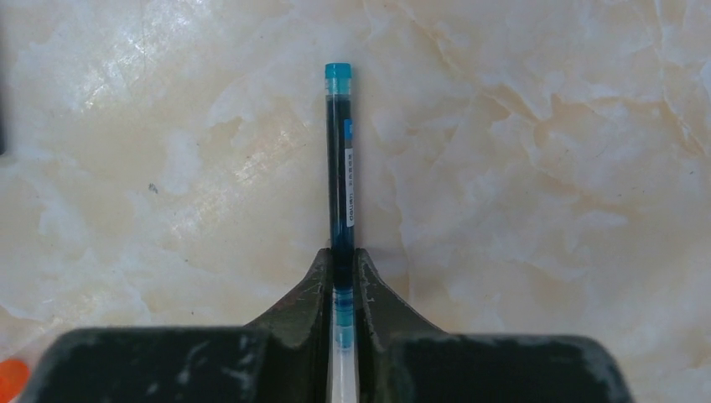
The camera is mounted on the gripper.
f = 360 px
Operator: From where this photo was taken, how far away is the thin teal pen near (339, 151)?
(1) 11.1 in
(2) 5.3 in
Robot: 2
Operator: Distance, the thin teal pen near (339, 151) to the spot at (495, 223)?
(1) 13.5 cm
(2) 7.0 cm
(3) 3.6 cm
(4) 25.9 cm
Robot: 2
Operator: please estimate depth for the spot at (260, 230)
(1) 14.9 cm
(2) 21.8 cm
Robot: 1
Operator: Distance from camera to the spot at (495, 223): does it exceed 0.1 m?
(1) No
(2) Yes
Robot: 2
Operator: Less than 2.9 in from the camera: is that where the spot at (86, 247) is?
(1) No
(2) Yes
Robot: 1
